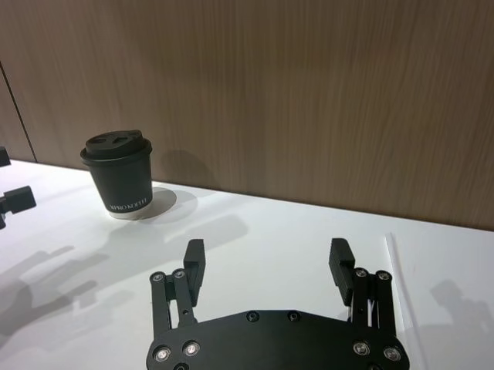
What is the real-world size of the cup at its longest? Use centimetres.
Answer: 12.0
